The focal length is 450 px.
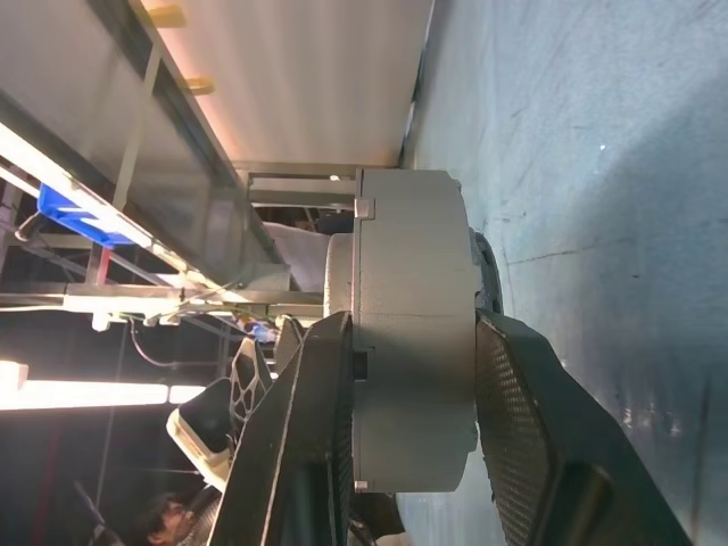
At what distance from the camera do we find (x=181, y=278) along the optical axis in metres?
0.900

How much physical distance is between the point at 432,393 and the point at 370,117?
0.863 m

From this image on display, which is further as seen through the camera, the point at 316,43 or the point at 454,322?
the point at 316,43

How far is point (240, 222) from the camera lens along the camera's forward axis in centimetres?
101.5

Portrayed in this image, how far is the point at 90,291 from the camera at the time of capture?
862 millimetres

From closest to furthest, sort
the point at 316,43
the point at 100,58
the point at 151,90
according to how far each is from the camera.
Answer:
the point at 100,58 → the point at 151,90 → the point at 316,43

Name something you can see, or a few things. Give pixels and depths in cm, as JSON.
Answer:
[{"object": "puck", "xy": [411, 250], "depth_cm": 9.6}]

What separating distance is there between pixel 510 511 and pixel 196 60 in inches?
33.81

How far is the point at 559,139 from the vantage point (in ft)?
0.602

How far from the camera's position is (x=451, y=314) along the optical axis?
9.0cm

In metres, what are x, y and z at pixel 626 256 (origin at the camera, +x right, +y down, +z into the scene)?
(0.079, -0.005, 0.132)

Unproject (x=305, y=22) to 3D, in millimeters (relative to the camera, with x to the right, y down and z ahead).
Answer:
(-86, -404, 710)

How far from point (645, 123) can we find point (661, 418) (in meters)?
0.081

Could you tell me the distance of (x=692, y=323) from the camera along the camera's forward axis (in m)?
0.104

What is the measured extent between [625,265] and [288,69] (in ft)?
2.570

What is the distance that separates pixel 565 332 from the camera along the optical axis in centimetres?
16.8

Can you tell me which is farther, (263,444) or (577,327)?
(577,327)

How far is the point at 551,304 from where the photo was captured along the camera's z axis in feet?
0.600
